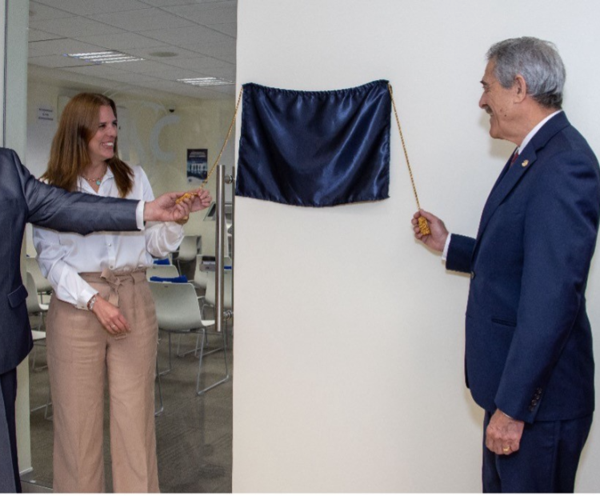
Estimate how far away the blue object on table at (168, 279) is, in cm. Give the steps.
Edge pixels: (149, 279), (187, 279)
True span ~ 18.3 cm
Apparent span = 187 - 149 = 38 px
Focal length ~ 650 px
Distance = focal length * true span / apparent span = 650 * 18.3 / 38 = 313.0 cm
